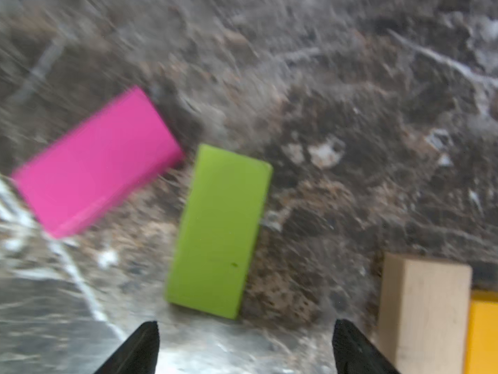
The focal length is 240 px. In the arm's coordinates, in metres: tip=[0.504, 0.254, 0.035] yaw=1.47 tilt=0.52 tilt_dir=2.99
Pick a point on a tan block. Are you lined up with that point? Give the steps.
Tan block: pixel (425, 294)
Spot straight below the gripper: (243, 317)
Error right in the picture ~ 0.076 m
Error up in the picture ~ 0.014 m
Picture right, in the arm's axes = (cos(yaw), sin(yaw)) = (cos(1.47), sin(1.47)) = (0.101, 0.995)
Picture up, in the arm's axes = (-sin(yaw), cos(yaw)) = (-0.995, 0.101)
Move = error right * picture right + error up * picture up = 0.076 * (0.101, 0.995) + 0.014 * (-0.995, 0.101) = (-0.006, 0.077) m
Goal = tip + move = (0.504, 0.254) + (-0.006, 0.077) = (0.498, 0.331) m
Distance to move = sqrt((-0.006)**2 + 0.077**2) = 0.077 m
Lined up (within 0.02 m)? 0.077 >= 0.02, so no
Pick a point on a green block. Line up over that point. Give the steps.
Green block: pixel (221, 216)
Spot straight below the gripper: (243, 317)
Error right in the picture ~ -0.010 m
Error up in the picture ~ 0.044 m
Picture right, in the arm's axes = (cos(yaw), sin(yaw)) = (cos(1.47), sin(1.47)) = (0.101, 0.995)
Picture up, in the arm's axes = (-sin(yaw), cos(yaw)) = (-0.995, 0.101)
Move = error right * picture right + error up * picture up = -0.010 * (0.101, 0.995) + 0.044 * (-0.995, 0.101) = (-0.045, -0.006) m
Goal = tip + move = (0.504, 0.254) + (-0.045, -0.006) = (0.459, 0.248) m
Distance to move = sqrt((-0.045)**2 + (-0.006)**2) = 0.045 m
Lined up before the move (within 0.02 m)? 0.045 >= 0.02, so no
